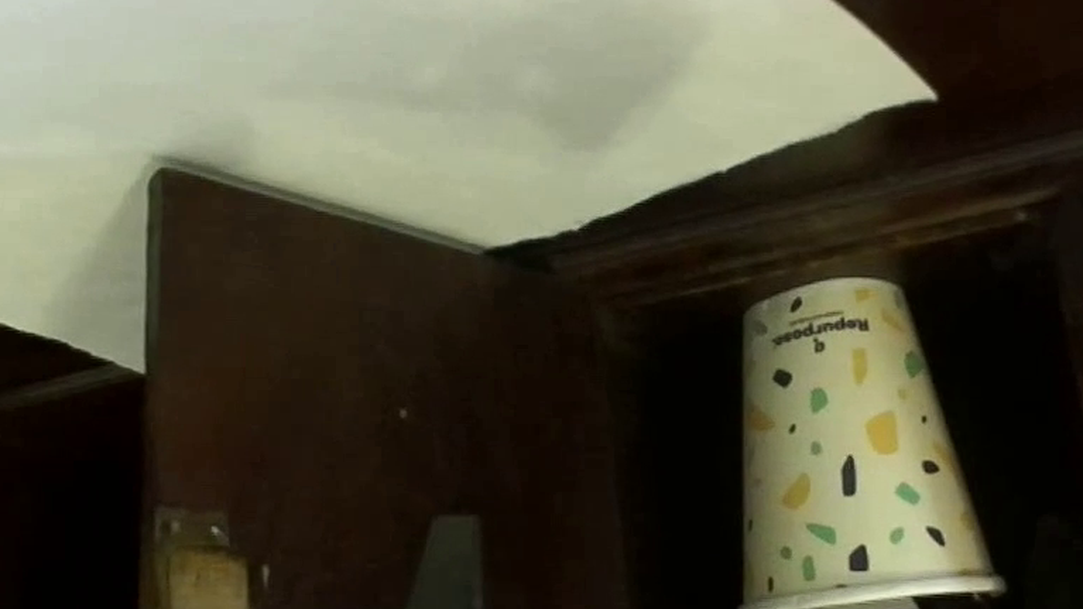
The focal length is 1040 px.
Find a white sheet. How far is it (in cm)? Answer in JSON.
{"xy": [81, 30], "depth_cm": 22.3}
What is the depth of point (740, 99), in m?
0.27
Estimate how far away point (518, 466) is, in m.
0.32
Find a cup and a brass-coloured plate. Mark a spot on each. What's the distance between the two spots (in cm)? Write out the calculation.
Cup: pixel (845, 455), depth ≈ 33.4 cm
Brass-coloured plate: pixel (206, 604), depth ≈ 22.9 cm
Offset across the image ≈ 17.1 cm
Depth offset = 33.4 - 22.9 = 10.5 cm
Straight-line distance = √(offset across the image² + depth offset²) = √(17.1² + 10.5²) = 20.1 cm
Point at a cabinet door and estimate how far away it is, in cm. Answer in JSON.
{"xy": [321, 386], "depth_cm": 27.4}
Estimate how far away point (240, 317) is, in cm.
26.4
